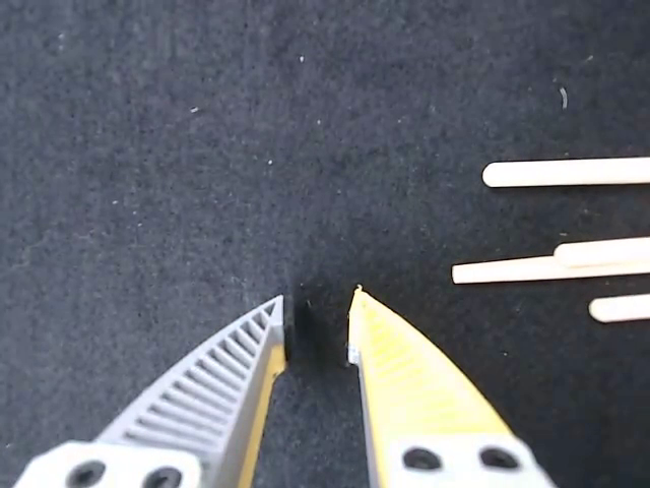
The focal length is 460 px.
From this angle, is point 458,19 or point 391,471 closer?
point 391,471

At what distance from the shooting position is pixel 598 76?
0.368ft

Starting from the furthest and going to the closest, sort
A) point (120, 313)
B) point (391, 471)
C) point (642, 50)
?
point (120, 313), point (642, 50), point (391, 471)

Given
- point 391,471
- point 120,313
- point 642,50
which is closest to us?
point 391,471

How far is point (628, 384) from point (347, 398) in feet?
0.234

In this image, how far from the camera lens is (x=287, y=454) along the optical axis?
0.129m

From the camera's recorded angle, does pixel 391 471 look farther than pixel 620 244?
No

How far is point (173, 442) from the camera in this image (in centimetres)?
7.6

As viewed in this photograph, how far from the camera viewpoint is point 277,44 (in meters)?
0.120

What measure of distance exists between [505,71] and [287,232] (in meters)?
0.068

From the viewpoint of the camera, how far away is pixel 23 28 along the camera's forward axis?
0.416 feet

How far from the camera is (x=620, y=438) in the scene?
11.9 centimetres

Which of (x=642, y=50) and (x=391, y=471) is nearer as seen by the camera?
(x=391, y=471)

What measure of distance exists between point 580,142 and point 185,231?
10.4cm

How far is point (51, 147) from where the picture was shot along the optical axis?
0.422 ft

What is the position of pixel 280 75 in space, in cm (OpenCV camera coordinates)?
(-0.8, -4.2, 12.0)

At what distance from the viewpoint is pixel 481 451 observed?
0.071 metres

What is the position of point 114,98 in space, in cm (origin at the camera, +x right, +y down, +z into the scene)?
(-5.4, -3.8, 12.5)

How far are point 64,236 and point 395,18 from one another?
106 mm

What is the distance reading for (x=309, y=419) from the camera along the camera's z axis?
0.128m

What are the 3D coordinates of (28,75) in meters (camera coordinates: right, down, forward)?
(-0.078, -0.045, 0.128)

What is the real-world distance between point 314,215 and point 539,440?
8.3 centimetres

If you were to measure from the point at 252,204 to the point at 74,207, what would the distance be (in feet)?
0.165
